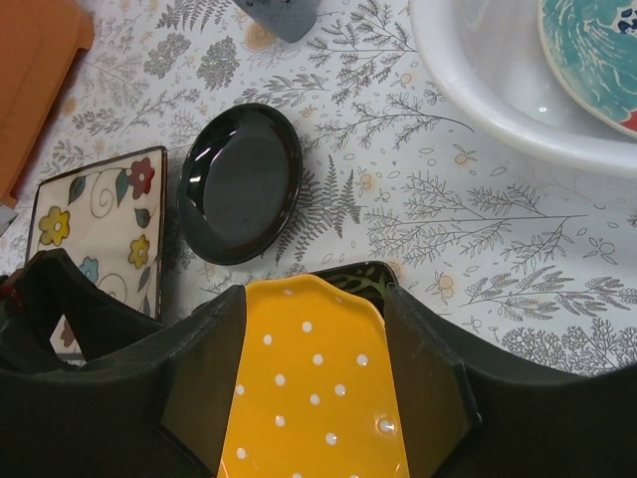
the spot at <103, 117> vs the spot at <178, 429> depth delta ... 43 cm
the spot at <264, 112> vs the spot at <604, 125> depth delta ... 9 cm
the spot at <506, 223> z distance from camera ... 28 cm
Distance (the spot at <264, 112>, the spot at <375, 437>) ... 27 cm
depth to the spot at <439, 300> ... 30 cm
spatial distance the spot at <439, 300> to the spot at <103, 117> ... 48 cm
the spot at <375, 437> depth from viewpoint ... 26 cm
